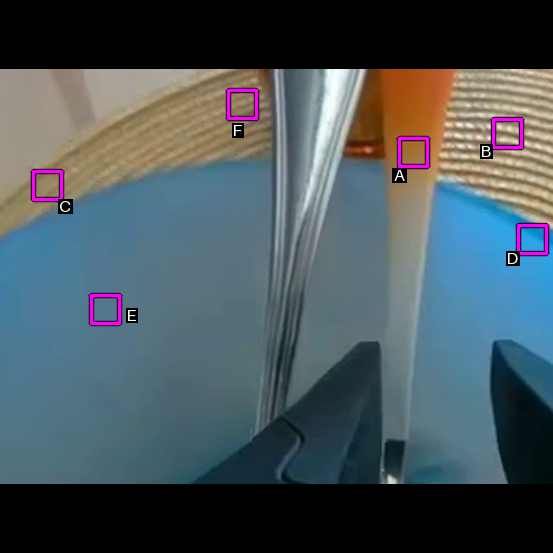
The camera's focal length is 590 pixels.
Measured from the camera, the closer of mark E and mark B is mark E.
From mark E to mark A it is 0.080 meters.
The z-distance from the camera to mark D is 0.108 meters.
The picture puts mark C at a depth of 0.233 meters.
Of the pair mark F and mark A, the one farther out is mark F.
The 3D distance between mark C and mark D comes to 0.183 meters.
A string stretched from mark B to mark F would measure 0.103 meters.
